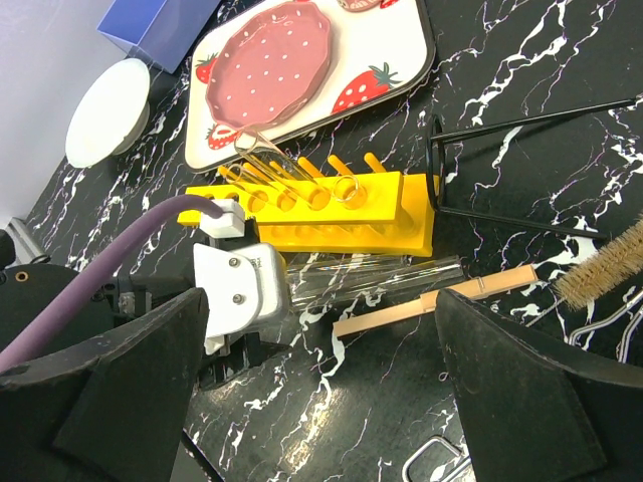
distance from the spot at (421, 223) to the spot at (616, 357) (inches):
7
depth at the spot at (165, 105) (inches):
25
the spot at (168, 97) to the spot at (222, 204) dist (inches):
21
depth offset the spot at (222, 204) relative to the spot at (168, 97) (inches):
-18
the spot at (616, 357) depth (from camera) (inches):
11
